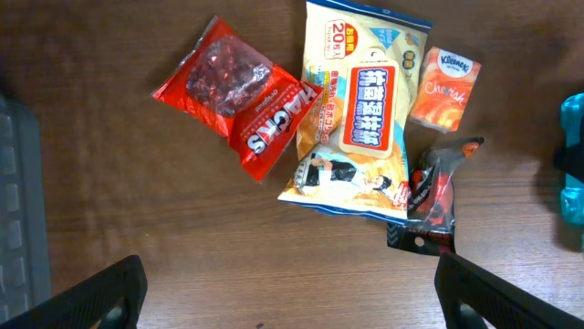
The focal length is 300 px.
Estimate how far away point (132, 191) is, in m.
0.338
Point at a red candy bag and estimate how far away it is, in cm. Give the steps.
Location: (228, 86)
Opposite edges: (189, 53), (291, 136)
Size in the image = sqrt((291 - 189)^2 + (136 - 53)^2) = 132 px
Actual size ≈ 13.7 cm
Distance from the camera = focal length * actual size / size in the image = 300 * 13.7 / 132 = 31.1 cm
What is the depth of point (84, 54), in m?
0.338
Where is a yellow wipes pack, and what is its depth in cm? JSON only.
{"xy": [366, 40], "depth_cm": 29.5}
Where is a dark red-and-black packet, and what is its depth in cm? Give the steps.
Location: (424, 237)
Opposite edges: (417, 252), (446, 141)
Size in the image = sqrt((446 - 417)^2 + (252 - 141)^2) = 115 px
Actual size ≈ 12.6 cm
Distance from the camera = focal length * actual size / size in the image = 300 * 12.6 / 115 = 32.9 cm
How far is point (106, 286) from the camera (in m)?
0.076
